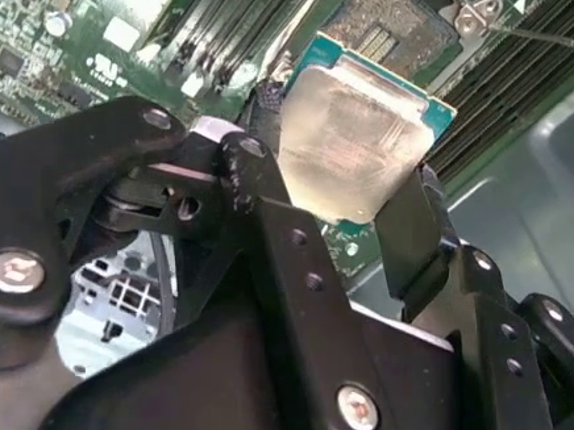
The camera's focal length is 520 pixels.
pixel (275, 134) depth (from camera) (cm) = 13.0
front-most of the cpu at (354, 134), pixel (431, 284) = pixel (431, 284)
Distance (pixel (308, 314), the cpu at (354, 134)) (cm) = 7.9
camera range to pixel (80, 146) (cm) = 8.7
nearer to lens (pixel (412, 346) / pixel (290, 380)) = pixel (290, 380)
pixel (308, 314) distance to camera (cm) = 7.3
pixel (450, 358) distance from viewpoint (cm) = 9.0
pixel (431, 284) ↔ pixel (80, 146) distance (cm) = 8.0
